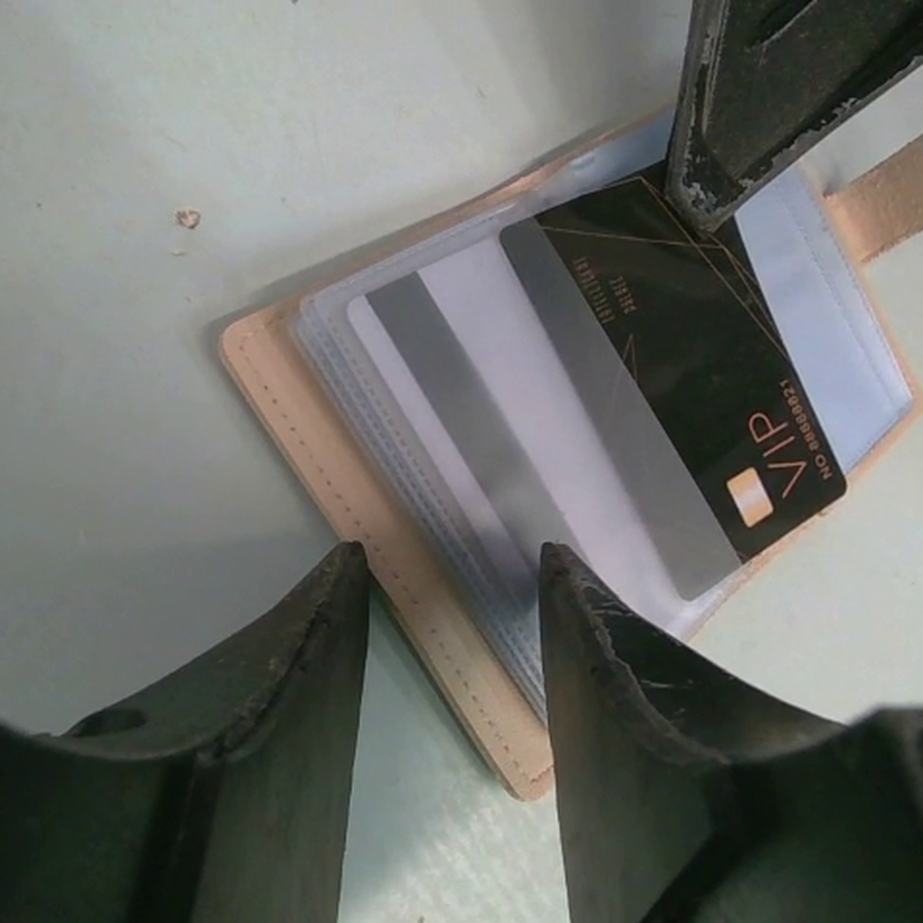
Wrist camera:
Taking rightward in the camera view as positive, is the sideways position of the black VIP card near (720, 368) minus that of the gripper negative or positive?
Positive

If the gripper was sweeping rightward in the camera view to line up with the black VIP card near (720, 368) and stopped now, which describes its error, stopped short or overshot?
Stopped short

